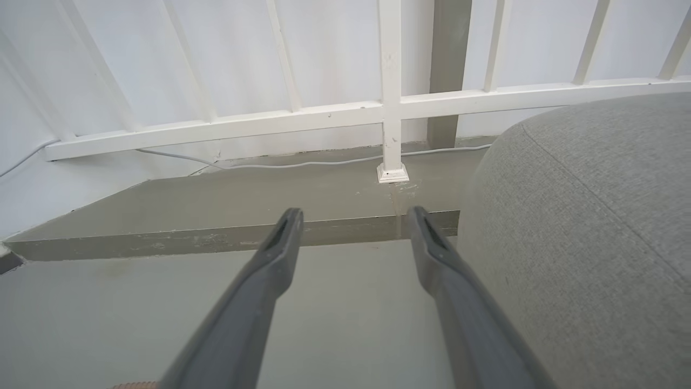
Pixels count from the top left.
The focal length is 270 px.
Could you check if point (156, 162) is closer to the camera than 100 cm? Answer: Yes
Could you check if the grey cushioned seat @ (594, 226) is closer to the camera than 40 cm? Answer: Yes
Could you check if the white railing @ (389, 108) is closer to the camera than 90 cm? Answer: Yes
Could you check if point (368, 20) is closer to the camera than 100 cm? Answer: Yes
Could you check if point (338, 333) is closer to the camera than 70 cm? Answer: Yes
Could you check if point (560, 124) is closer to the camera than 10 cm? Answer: No
